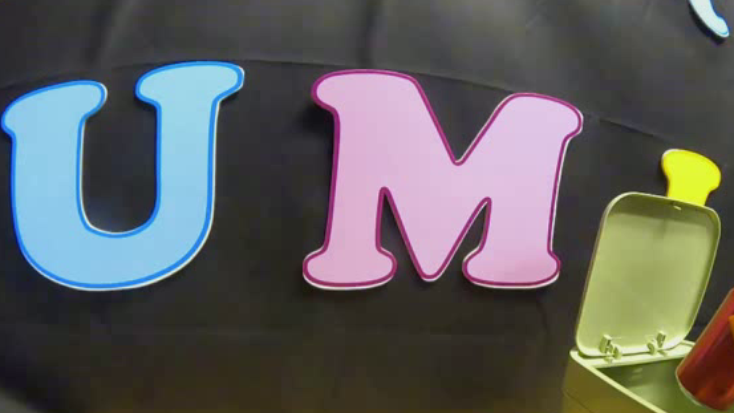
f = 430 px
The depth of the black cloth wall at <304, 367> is 521mm.
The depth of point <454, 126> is 510mm.
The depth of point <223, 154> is 458mm.
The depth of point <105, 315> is 457mm.
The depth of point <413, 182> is 501mm.
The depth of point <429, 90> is 502mm.
